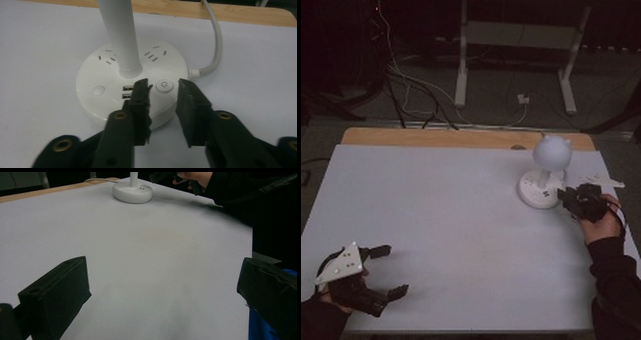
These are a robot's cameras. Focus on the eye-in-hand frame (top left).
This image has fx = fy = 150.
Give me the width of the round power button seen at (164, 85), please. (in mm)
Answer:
16 millimetres
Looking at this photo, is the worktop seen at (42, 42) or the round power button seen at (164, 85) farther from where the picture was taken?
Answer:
The worktop
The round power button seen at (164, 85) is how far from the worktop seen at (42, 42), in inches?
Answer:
9.0 inches
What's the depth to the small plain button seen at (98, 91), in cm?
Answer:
14.6 centimetres
